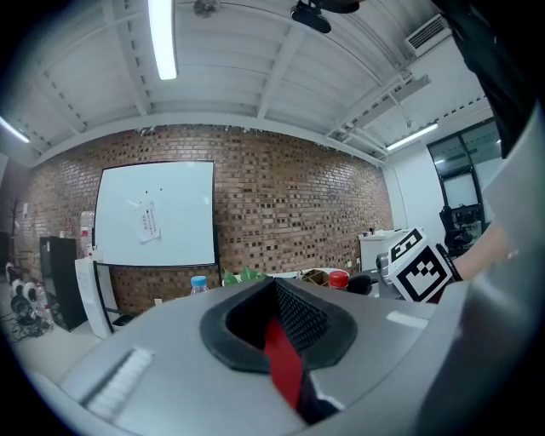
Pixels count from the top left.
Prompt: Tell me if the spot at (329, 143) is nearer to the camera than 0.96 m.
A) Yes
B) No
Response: B)

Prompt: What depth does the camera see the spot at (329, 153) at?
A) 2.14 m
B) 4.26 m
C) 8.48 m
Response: A)

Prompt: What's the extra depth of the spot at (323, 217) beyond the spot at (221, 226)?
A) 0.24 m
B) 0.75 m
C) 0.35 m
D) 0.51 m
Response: D)

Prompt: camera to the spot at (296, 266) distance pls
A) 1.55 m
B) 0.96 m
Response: A)

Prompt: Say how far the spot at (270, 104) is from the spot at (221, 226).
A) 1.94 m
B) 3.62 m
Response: A)

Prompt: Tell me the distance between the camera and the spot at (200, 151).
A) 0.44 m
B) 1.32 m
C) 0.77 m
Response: B)

